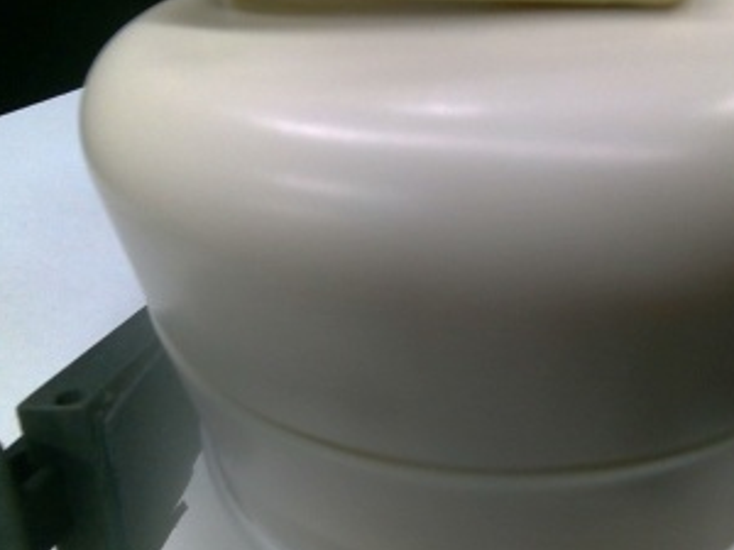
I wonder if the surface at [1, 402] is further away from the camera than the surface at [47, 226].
no

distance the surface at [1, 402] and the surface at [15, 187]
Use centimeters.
15.9 centimeters

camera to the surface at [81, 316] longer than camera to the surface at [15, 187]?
no

